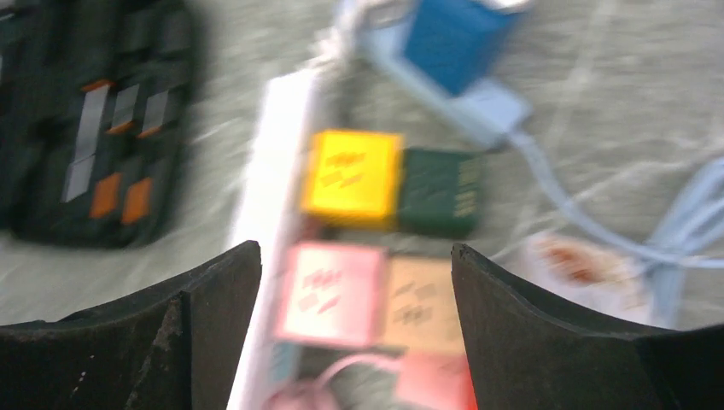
Question: Which direction, left or right, in the camera's frame, would you tell someone to slide the gripper so it sits level with the white power strip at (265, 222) side to side?
Answer: left

Question: On which side of the white power strip, left or right as the camera sees it, should a brace go so it doesn't tip when the gripper pulls it sideways?
Answer: right

